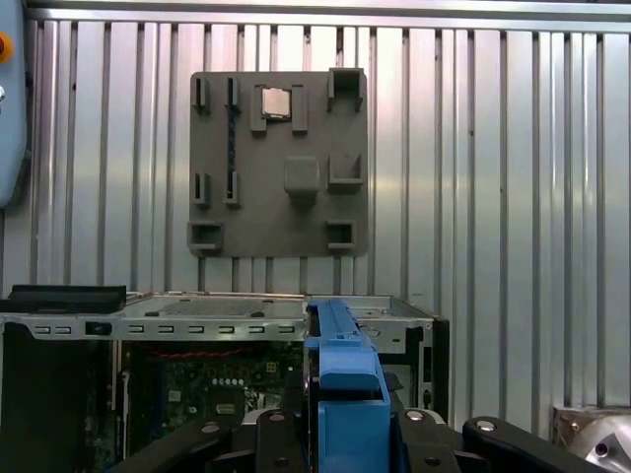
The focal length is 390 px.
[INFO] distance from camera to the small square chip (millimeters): 448
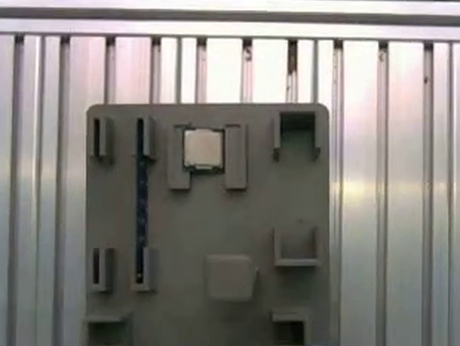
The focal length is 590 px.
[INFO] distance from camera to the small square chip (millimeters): 495
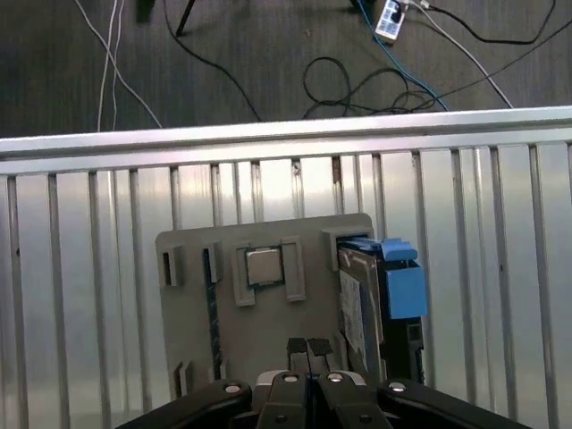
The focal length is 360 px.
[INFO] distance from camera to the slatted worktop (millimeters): 343
